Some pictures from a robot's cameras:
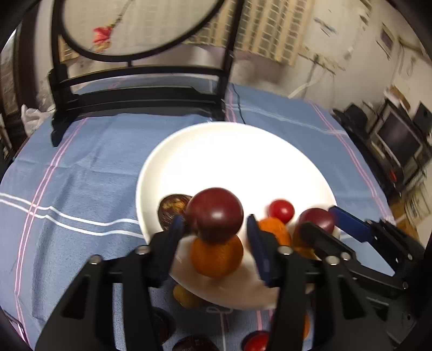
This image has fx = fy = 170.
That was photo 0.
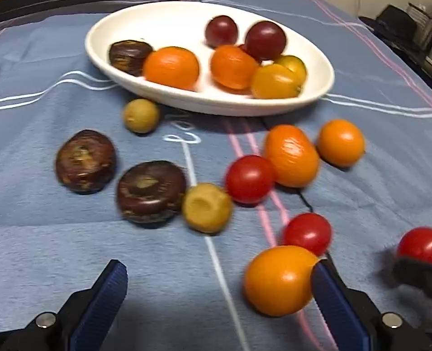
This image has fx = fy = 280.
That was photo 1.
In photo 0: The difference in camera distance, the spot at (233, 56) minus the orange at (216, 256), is 10.2 centimeters.
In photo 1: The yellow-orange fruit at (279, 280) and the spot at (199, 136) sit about 12.5 centimeters from each other.
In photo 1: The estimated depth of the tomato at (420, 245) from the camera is 11.8 centimeters.
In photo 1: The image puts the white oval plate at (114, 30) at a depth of 26.9 centimeters.
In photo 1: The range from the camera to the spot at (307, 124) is 24.0 centimeters.
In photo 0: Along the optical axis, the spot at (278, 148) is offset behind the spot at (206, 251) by 13.5 centimeters.
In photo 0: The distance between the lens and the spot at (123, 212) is 16.2 centimeters.
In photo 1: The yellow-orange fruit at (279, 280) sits 11.1 centimeters from the camera.
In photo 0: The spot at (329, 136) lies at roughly 38.1 centimeters from the camera.
